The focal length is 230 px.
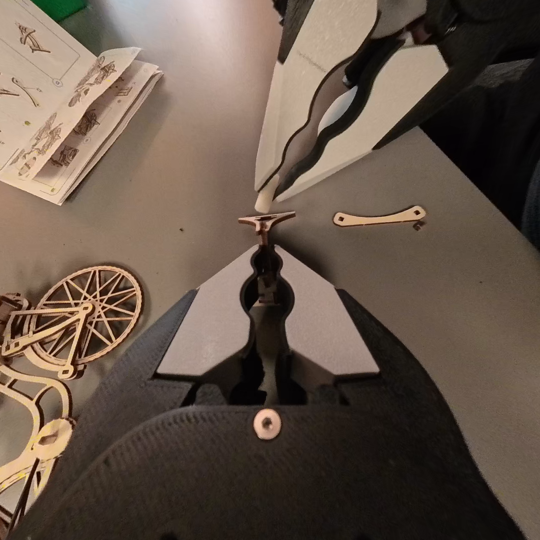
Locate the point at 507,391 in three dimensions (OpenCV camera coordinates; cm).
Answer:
(12.1, 6.2, 11.5)

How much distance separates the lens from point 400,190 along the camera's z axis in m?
0.156

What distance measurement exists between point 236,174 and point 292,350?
0.152 metres

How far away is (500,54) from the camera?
29.4cm

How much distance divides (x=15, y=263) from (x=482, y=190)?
405 mm

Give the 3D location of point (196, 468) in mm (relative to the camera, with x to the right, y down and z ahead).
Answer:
(-14, 38, 44)

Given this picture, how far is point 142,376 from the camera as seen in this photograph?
0.063m

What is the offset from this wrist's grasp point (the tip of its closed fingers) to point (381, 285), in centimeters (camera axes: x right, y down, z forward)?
(6.9, 2.5, -1.3)

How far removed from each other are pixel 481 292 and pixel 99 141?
1.012ft

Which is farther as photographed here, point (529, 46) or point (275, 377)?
point (529, 46)

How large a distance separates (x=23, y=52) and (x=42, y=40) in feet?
0.072

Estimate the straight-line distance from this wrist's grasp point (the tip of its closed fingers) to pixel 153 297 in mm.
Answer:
88

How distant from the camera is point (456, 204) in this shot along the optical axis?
14.7 cm

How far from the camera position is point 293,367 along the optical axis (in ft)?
0.237

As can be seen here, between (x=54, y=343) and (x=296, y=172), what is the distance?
18.0 cm

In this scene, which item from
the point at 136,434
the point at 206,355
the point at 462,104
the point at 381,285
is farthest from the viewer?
the point at 462,104

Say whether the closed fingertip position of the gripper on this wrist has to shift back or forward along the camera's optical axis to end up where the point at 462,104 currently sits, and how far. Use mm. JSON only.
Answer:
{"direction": "forward", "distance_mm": 88}

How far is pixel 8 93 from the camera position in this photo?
0.686 feet

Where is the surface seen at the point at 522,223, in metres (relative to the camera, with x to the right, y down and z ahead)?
(0.204, -0.038, 0.183)

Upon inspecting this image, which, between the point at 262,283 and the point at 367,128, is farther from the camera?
the point at 262,283

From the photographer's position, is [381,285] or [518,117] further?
[518,117]

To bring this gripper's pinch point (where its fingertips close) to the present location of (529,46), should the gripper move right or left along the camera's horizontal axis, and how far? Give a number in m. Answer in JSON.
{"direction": "right", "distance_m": 0.326}

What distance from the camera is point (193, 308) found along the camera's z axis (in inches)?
3.38

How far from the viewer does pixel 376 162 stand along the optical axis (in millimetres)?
165

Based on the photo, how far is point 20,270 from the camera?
0.593 ft

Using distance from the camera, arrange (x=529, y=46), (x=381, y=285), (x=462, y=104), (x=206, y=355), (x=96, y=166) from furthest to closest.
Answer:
(x=529, y=46), (x=462, y=104), (x=96, y=166), (x=381, y=285), (x=206, y=355)

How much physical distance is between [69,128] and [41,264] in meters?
0.112
